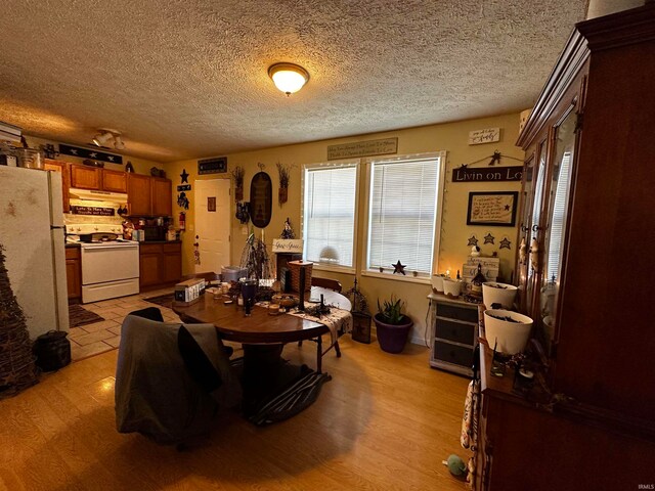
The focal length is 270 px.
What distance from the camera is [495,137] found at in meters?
2.62

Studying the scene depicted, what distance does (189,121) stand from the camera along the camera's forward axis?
3041 millimetres

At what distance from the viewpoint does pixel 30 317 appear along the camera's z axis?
2.43 meters

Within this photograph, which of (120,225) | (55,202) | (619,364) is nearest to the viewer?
(619,364)

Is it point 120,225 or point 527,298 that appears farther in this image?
point 120,225

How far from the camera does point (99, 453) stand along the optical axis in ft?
5.18

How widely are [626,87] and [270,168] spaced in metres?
3.84

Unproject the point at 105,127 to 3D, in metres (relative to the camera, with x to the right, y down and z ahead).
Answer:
(-2.72, -1.45, 3.35)

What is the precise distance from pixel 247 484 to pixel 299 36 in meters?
2.48

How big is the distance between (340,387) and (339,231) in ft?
6.32

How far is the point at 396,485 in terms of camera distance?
4.76ft

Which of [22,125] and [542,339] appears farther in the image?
[22,125]

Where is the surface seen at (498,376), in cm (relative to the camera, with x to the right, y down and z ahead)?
(63, 48, 100)

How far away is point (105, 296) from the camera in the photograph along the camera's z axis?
14.2 ft

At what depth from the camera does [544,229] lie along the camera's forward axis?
124 centimetres

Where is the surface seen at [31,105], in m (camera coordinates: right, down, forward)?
(-2.95, -1.39, 2.72)

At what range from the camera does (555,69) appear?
1.02 m

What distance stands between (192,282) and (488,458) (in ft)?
7.00

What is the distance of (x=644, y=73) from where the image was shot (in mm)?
758

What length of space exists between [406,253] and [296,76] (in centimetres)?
217

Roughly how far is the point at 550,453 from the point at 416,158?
2749 mm

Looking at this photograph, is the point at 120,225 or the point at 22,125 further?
the point at 120,225

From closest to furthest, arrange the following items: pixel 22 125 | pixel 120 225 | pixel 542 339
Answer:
pixel 542 339 → pixel 22 125 → pixel 120 225
